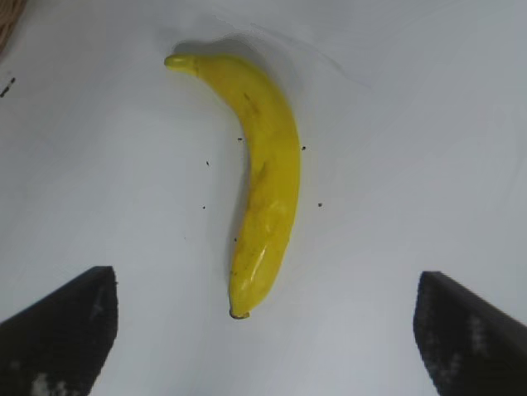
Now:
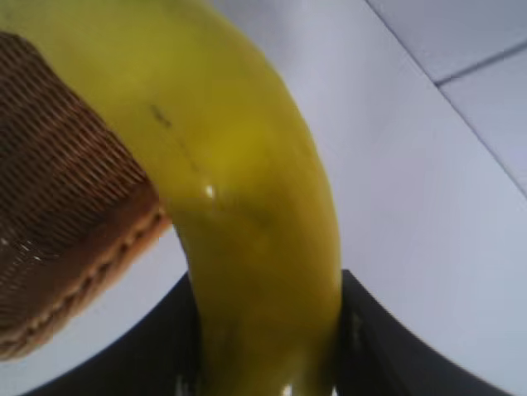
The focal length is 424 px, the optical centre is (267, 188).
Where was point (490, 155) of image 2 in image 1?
out of view
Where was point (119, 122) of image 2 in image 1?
moved
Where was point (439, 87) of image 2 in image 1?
out of view
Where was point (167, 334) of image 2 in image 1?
on the gripper
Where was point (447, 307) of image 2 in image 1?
[389, 25]
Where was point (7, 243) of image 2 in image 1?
out of view
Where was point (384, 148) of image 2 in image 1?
out of view
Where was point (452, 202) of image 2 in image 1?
out of view
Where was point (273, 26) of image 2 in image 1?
out of view
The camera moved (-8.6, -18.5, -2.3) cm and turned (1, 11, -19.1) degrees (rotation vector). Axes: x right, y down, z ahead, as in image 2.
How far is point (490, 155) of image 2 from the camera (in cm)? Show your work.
Match in image 1: out of view, so can't triangulate
Estimated depth ≈ 35.2 cm
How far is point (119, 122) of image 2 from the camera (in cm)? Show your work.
Match in image 1: it moved, so can't triangulate
Estimated depth ≈ 8.6 cm
